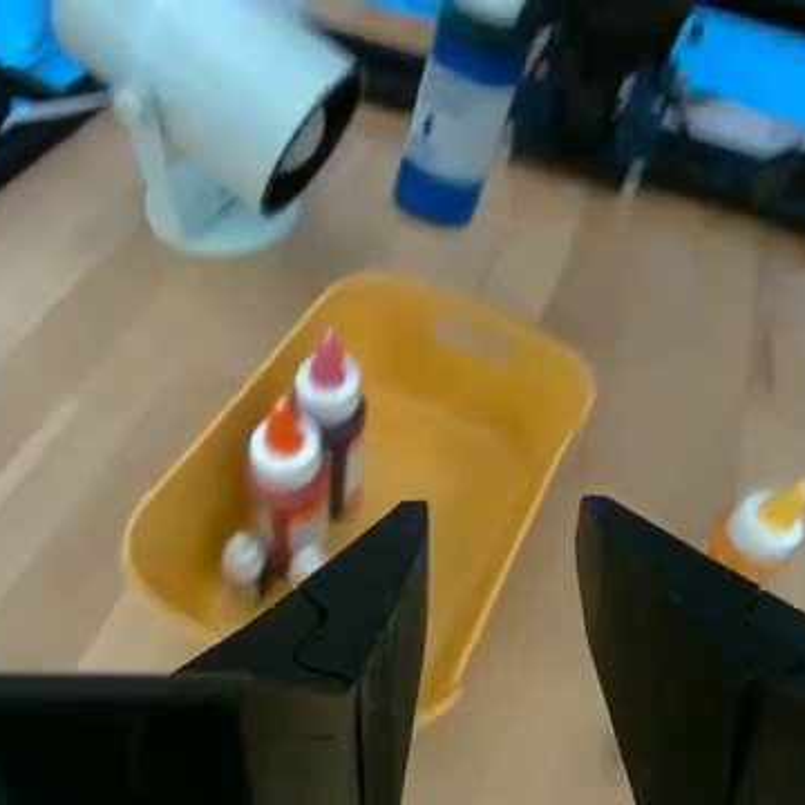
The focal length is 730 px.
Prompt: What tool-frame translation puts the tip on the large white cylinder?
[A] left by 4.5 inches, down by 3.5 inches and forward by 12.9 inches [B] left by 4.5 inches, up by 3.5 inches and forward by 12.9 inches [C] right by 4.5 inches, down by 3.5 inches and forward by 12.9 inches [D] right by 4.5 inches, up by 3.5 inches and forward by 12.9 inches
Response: B

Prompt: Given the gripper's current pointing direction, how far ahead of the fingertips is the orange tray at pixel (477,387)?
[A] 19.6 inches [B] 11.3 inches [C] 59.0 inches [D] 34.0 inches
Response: B

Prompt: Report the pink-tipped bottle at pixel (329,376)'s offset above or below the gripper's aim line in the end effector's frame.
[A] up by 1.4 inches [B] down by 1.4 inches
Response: B

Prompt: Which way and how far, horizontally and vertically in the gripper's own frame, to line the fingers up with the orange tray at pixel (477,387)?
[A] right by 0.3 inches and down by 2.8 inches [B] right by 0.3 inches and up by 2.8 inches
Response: A

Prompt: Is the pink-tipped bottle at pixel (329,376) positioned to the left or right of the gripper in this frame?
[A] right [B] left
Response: B

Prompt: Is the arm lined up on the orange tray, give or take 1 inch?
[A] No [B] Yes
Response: A

